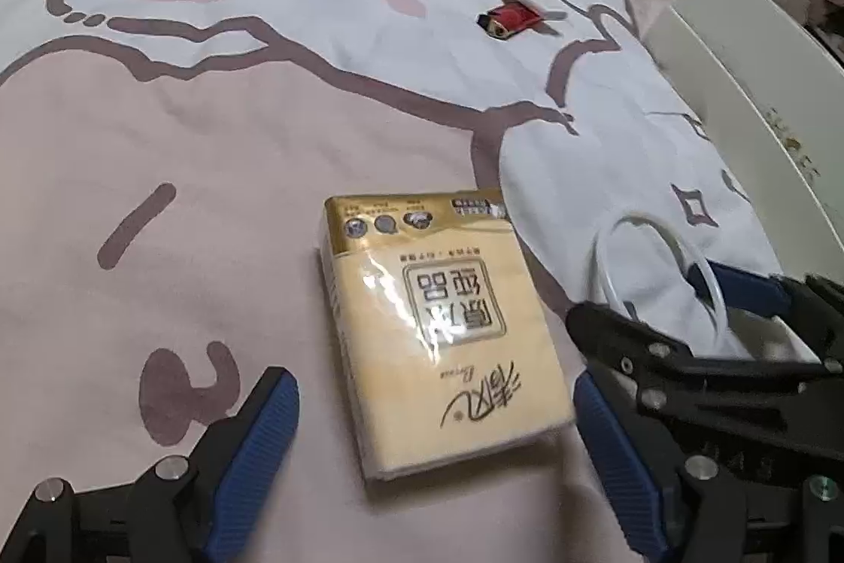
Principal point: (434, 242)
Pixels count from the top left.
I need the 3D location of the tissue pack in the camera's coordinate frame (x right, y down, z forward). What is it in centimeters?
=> (0.2, 1.8, 10.8)
